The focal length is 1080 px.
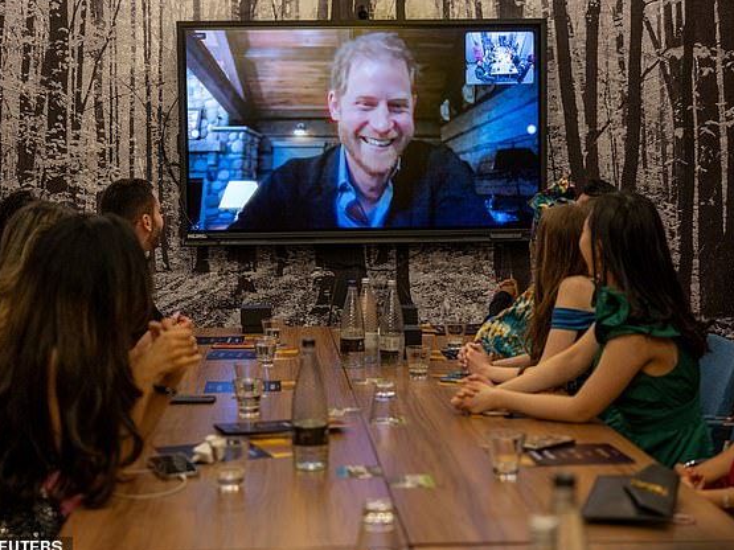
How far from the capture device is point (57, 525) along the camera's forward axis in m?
2.07

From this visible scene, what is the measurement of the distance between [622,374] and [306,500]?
3.46 feet

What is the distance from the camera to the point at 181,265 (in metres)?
6.05

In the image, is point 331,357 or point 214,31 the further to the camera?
point 214,31

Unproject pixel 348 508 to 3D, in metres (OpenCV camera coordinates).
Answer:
(-0.03, 0.42, 1.93)

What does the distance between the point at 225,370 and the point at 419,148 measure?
266 centimetres

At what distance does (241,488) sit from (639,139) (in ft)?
15.2

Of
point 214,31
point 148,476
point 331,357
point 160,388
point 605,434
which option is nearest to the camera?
point 148,476

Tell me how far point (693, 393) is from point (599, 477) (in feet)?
3.08

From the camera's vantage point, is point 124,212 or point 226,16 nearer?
point 124,212

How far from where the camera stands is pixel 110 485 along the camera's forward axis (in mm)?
1961

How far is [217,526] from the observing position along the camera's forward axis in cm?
184

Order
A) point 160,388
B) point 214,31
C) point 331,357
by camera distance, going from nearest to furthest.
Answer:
point 160,388 < point 331,357 < point 214,31

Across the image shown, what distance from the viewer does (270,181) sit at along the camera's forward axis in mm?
5920

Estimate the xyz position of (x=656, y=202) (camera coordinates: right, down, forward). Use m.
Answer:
(1.66, -0.41, 6.22)

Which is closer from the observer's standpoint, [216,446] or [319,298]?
[216,446]

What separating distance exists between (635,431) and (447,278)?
11.1ft

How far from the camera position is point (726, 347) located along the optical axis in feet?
11.6

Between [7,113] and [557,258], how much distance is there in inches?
144

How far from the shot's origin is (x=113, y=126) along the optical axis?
594 cm

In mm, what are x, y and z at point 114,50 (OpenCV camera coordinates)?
(-1389, -1233, 5940)

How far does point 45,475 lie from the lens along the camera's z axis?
205 centimetres

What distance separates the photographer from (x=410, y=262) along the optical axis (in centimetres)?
614
